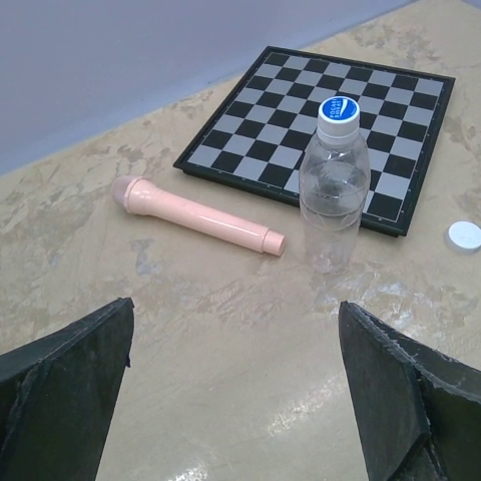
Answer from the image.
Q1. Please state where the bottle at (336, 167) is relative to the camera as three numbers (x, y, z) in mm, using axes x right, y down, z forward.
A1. (62, -59, 306)

